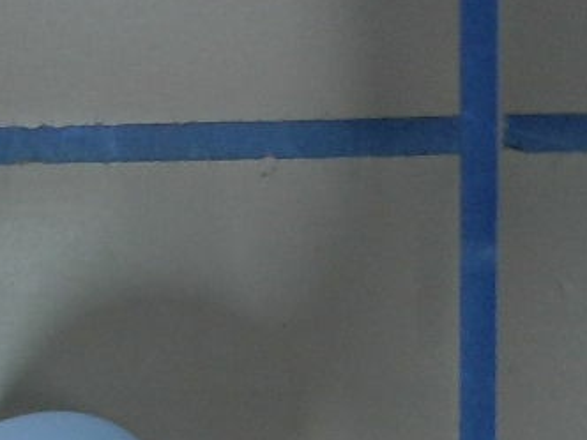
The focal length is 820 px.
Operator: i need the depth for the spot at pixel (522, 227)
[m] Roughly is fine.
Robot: 0.23 m.
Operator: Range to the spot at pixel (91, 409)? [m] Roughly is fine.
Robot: 0.22 m.
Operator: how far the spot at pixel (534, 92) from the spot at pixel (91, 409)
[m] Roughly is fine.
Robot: 0.15 m.
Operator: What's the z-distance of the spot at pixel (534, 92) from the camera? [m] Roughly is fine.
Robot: 0.23 m.
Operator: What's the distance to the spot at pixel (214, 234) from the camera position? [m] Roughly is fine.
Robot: 0.22 m.
